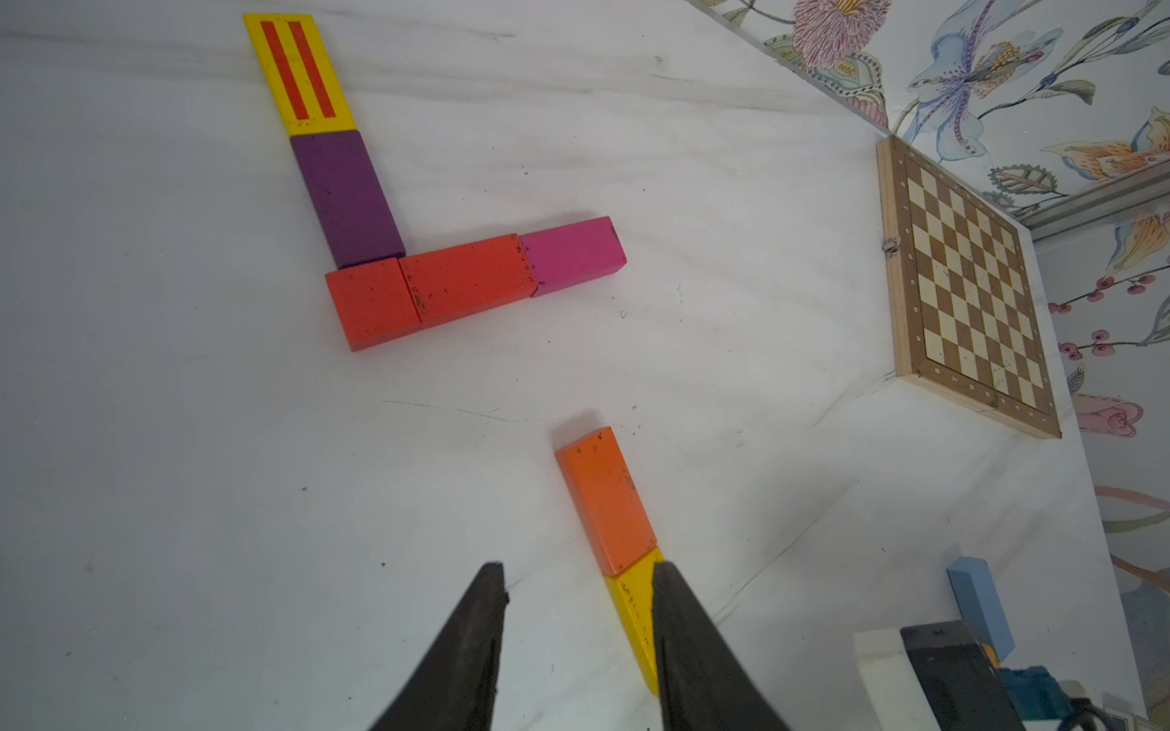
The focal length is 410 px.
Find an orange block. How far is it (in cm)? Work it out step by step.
Location: (619, 531)
Edge pixels: (579, 514), (636, 491)
Span in pixels = sqrt((636 - 579)^2 + (514 - 491)^2) = 61 px
Actual span ≈ 3.0 cm
Distance = focal length * actual span / span in pixels = 410 * 3.0 / 61 = 20.2 cm
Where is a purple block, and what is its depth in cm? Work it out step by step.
Location: (339, 173)
Edge pixels: (324, 133), (372, 261)
Span in pixels = sqrt((372 - 324)^2 + (261 - 133)^2) = 137 px
Actual span ≈ 5.9 cm
Distance = focal length * actual span / span in pixels = 410 * 5.9 / 137 = 17.7 cm
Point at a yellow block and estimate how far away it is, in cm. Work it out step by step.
Location: (286, 39)
Edge pixels: (269, 83), (329, 59)
Span in pixels = sqrt((329 - 269)^2 + (83 - 59)^2) = 65 px
Actual span ≈ 2.8 cm
Distance = focal length * actual span / span in pixels = 410 * 2.8 / 65 = 17.7 cm
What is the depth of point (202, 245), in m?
0.167
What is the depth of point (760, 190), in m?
0.326
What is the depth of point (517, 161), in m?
0.239
